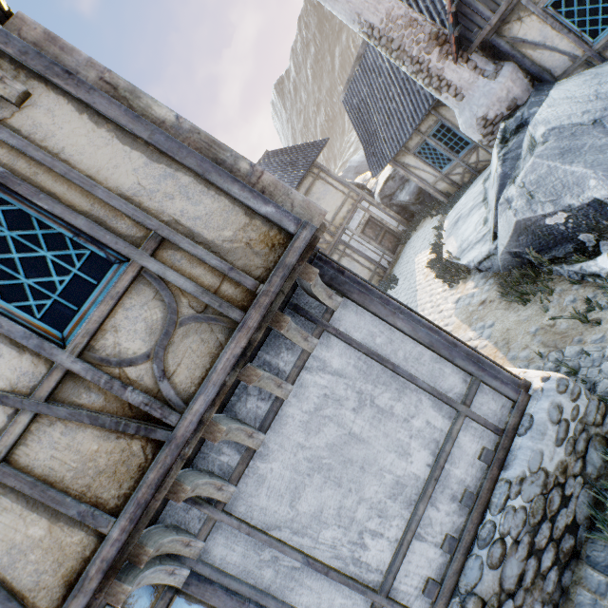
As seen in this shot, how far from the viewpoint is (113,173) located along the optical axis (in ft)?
7.80

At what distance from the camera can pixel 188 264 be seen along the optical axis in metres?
2.40

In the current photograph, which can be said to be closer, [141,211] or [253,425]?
[141,211]

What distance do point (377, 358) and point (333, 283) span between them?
2.96 feet

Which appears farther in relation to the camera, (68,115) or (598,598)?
(598,598)

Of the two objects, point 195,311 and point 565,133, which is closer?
point 195,311

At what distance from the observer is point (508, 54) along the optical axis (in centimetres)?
703

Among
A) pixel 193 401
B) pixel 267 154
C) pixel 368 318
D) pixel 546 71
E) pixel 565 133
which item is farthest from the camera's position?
pixel 267 154

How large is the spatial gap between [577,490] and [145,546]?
4.16 metres

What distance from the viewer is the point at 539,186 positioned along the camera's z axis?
5.01m

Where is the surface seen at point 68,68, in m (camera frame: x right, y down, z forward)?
(-1.93, -1.93, 2.50)

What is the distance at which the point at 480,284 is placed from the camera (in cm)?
730

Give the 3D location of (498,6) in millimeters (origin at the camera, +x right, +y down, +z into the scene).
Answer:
(4062, -6226, 6355)

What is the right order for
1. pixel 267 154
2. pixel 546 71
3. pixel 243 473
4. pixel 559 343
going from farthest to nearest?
pixel 267 154
pixel 546 71
pixel 559 343
pixel 243 473

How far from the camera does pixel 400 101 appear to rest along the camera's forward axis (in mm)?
10148

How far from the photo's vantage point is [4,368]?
2.10m

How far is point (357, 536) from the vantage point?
2.95 metres

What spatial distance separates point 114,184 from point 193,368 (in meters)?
1.55

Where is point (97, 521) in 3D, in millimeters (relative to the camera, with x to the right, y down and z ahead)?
(-1402, 1473, 2062)

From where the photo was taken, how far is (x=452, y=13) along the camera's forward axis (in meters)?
6.63

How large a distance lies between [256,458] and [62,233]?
2.48 m

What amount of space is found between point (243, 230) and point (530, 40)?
8608 millimetres

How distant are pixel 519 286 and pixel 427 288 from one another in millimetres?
3883
